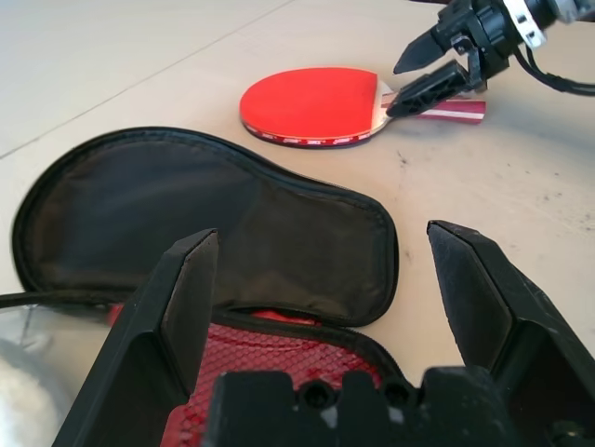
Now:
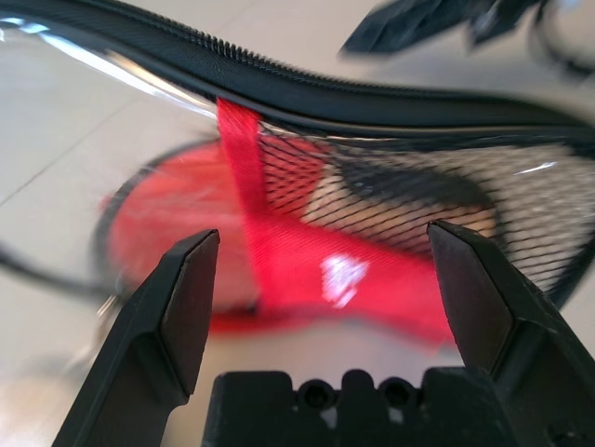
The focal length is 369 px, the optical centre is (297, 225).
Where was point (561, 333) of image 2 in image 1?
on the gripper
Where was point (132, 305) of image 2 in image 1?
on the gripper
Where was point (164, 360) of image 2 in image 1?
on the gripper
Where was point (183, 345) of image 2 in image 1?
on the gripper
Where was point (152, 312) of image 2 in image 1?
on the gripper
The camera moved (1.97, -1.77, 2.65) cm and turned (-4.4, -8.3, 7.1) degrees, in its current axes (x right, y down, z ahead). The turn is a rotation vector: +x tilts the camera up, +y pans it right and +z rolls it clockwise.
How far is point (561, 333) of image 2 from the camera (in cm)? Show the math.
In image 1: it moves with the camera, so can't triangulate
Depth ≈ 7.3 cm
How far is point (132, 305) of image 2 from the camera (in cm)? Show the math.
In image 1: it moves with the camera, so can't triangulate
Depth ≈ 8.5 cm
